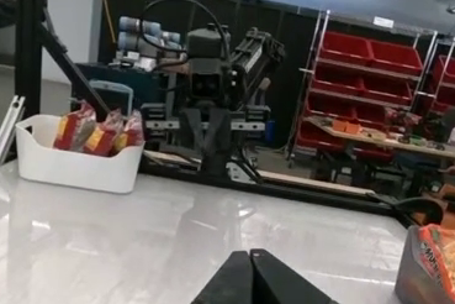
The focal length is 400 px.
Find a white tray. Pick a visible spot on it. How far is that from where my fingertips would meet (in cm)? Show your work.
Where the fingertips would meet: pixel (247, 265), depth ≈ 10.9 cm
White tray: pixel (53, 166), depth ≈ 60.1 cm
Ahead = object depth − fingertip depth = 60.1 − 10.9 = 49.2 cm
Right of the fingertips ≈ -24.5 cm
Down from the fingertips ≈ -6.5 cm
Straight-line distance = √(ahead² + right² + down²) = √(49.2² + (-24.5)² + (-6.5)²) = 55.3 cm
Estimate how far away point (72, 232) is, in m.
0.481
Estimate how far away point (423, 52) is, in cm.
426.2
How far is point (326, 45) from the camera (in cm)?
408.3
